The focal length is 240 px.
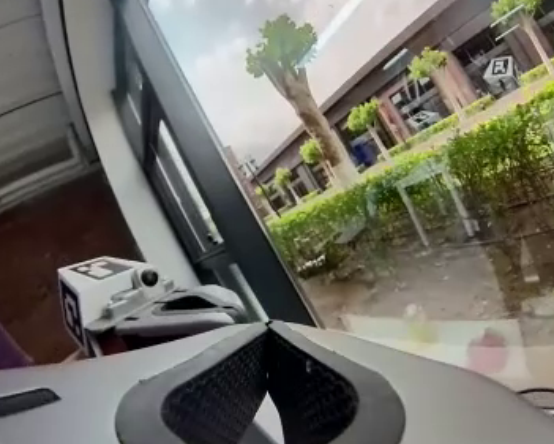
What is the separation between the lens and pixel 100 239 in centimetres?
196.1

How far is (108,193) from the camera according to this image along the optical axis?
205.0 cm

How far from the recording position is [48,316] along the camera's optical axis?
159.1cm

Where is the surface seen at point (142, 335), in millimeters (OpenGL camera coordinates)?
(-95, -83, -149)

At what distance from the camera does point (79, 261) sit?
1839mm

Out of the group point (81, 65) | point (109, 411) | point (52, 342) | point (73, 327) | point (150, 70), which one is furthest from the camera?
point (52, 342)

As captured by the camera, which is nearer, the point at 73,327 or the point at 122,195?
the point at 73,327

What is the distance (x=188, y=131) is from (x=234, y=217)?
305 mm

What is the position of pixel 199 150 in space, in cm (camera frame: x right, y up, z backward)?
(-23.7, 21.8, -68.8)

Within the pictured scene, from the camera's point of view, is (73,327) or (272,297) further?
(272,297)

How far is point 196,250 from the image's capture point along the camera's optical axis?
4.487 feet

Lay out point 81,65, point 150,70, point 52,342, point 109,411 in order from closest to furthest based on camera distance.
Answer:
point 109,411 < point 150,70 < point 81,65 < point 52,342

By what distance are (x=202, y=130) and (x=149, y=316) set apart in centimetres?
66.6

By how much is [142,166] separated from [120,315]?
1.491 metres

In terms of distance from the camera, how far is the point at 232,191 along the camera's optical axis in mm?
713

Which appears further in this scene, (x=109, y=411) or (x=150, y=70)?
(x=150, y=70)

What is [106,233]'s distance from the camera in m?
1.998

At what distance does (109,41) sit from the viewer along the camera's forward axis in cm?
98.4

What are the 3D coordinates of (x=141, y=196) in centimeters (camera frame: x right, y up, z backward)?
(-85.3, 15.3, -135.9)

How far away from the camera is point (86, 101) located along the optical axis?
1.264 metres

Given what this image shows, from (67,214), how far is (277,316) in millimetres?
2354

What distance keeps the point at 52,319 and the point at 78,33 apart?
2331mm

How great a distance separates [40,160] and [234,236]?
2.391 m
